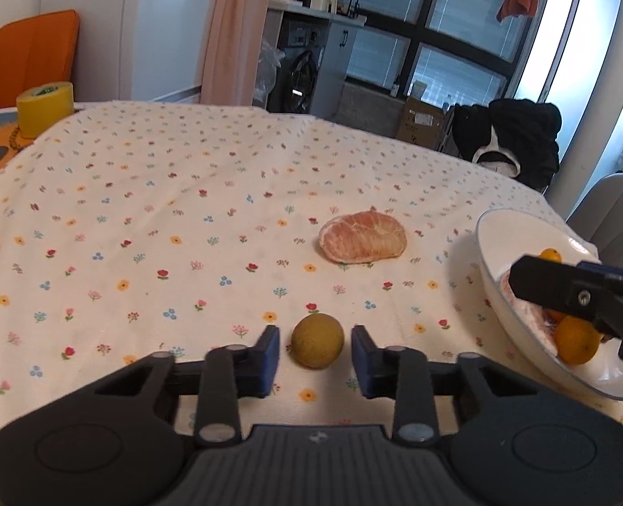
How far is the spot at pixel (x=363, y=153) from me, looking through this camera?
Roughly 0.377 m from the viewpoint.
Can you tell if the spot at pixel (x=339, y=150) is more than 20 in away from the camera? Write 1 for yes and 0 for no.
0
